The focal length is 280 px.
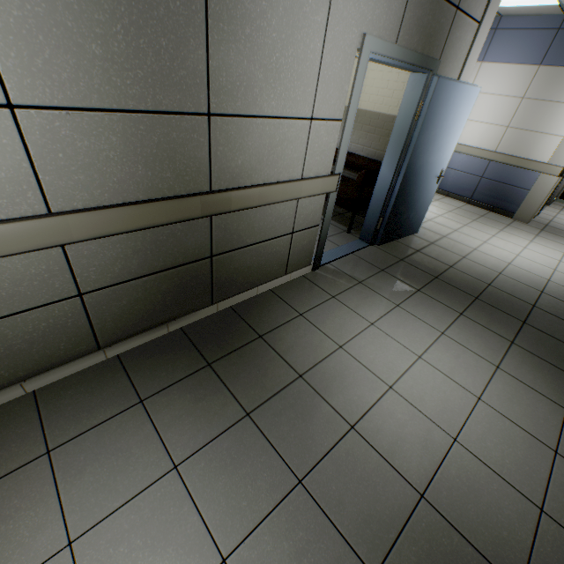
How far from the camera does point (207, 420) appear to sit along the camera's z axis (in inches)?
71.6

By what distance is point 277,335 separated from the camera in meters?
2.50

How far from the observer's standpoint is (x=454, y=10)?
275 cm

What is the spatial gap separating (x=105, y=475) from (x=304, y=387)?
1.29 m

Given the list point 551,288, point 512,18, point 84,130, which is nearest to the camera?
point 84,130

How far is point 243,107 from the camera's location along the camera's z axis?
1.84m

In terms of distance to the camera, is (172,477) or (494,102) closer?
(172,477)

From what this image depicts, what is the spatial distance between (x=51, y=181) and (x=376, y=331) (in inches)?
103

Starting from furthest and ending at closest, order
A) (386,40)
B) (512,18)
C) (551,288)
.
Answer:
(512,18), (551,288), (386,40)

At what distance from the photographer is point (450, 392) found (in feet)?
7.30

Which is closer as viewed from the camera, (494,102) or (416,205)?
(416,205)

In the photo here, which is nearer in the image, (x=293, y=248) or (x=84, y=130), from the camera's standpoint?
(x=84, y=130)

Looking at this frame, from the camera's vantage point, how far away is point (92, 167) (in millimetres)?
1464

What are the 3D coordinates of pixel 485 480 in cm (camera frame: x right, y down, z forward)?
(125, 122, 173)

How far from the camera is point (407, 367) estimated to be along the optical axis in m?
2.38

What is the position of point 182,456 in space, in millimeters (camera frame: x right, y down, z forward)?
(-575, 1010, 1637)

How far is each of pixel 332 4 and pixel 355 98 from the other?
67 centimetres

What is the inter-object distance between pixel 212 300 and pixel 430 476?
2020 mm

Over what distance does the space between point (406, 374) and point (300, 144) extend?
2078mm

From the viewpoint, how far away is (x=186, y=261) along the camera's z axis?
215 centimetres

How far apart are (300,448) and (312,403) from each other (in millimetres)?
325

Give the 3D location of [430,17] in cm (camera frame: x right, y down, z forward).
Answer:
(136, -242, 258)

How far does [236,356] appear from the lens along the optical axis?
2.26m
